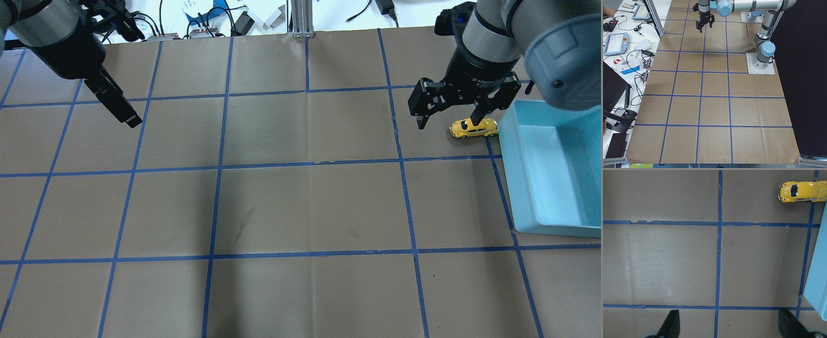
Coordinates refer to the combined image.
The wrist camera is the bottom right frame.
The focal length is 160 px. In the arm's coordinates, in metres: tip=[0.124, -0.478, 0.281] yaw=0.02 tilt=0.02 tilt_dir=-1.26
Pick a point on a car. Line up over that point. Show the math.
Car: at (800, 191)
Where the gripper would land: (719, 261)
Error right in the picture ~ 0.189 m
Error up in the picture ~ 0.165 m
Picture right, in the arm's axes = (cos(yaw), sin(yaw)) = (cos(0.02), sin(0.02)) = (1.000, 0.020)
Picture up, in the arm's axes = (-sin(yaw), cos(yaw)) = (-0.020, 1.000)
Move = error right * picture right + error up * picture up = 0.189 * (1.000, 0.020) + 0.165 * (-0.020, 1.000) = (0.186, 0.169) m
Target = tip + move = (0.124, -0.478) + (0.186, 0.169) = (0.310, -0.309) m
Distance to move = sqrt(0.186**2 + 0.169**2) = 0.251 m
Lined up already (within 0.02 m)? 0.251 >= 0.02, so no
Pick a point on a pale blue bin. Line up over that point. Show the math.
Pale blue bin: at (817, 275)
Where the gripper would land: (719, 261)
Error right in the picture ~ 0.243 m
Error up in the picture ~ -0.036 m
Picture right, in the arm's axes = (cos(yaw), sin(yaw)) = (cos(0.02), sin(0.02)) = (1.000, 0.020)
Picture up, in the arm's axes = (-sin(yaw), cos(yaw)) = (-0.020, 1.000)
Move = error right * picture right + error up * picture up = 0.243 * (1.000, 0.020) + (-0.036) * (-0.020, 1.000) = (0.244, -0.031) m
Target = tip + move = (0.124, -0.478) + (0.244, -0.031) = (0.368, -0.509) m
Distance to move = sqrt(0.244**2 + (-0.031)**2) = 0.246 m
Lined up already (within 0.02 m)? 0.246 >= 0.02, so no
